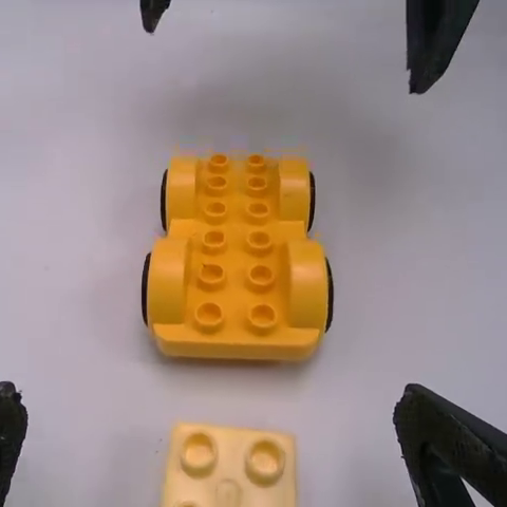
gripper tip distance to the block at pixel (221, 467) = 2cm.
